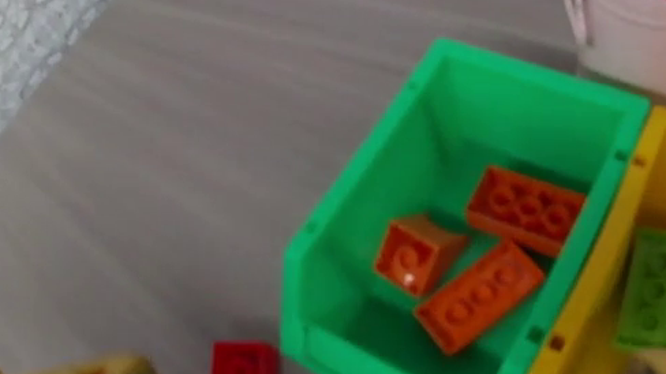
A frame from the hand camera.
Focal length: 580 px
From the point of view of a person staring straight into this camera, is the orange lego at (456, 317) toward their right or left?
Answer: left
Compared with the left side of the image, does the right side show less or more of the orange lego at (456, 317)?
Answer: more
